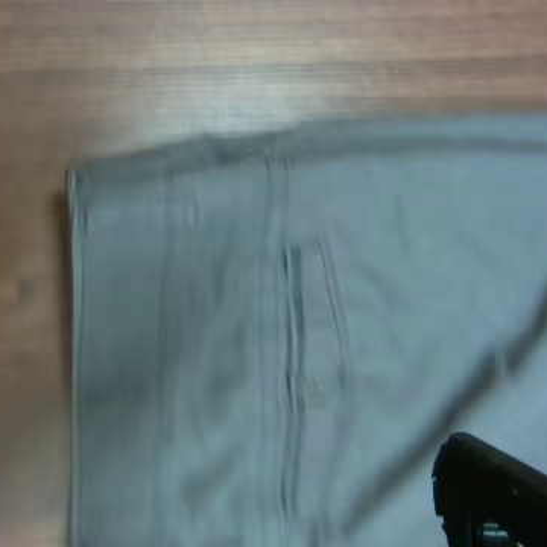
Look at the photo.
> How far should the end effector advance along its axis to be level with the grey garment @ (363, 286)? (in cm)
13.6 centimeters.
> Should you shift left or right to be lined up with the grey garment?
Confirmed: right.
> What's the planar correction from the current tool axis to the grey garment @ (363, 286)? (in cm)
Shift 7.5 centimeters right and 3.5 centimeters down.
